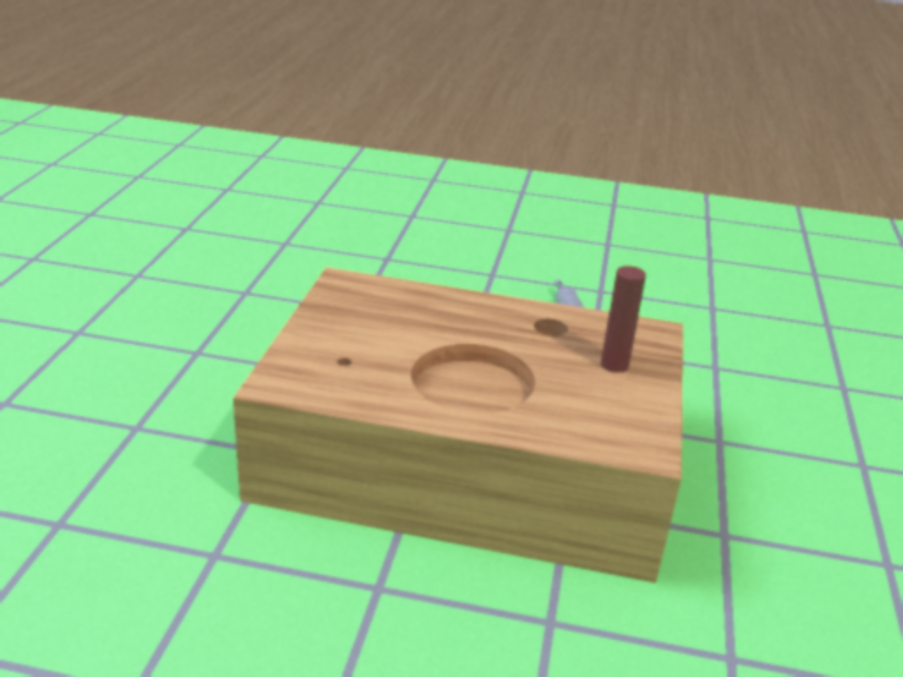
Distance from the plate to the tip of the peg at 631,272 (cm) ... 3.4
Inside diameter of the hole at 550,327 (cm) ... 1.2
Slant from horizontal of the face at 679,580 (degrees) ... 0
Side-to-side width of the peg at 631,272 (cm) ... 0.9
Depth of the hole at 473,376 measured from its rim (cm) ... 0.7
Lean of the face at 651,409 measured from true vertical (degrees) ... 90
